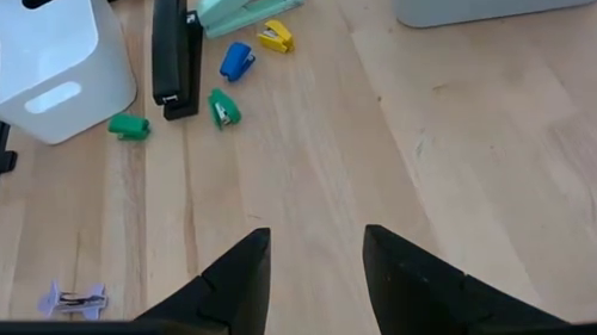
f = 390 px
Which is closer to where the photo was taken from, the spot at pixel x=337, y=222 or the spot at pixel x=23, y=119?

the spot at pixel x=337, y=222

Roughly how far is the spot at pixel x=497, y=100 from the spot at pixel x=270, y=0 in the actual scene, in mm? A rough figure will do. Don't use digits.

two hundred fifty-eight millimetres

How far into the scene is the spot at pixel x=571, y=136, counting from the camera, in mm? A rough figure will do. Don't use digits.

three hundred three millimetres

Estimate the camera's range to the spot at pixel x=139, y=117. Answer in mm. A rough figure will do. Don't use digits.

three hundred eighty-nine millimetres

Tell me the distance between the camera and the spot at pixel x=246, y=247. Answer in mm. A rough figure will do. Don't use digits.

eighty-nine millimetres

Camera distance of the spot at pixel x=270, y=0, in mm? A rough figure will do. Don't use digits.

four hundred thirty-five millimetres

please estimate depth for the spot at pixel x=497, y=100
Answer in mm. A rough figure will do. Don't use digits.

three hundred thirty-one millimetres

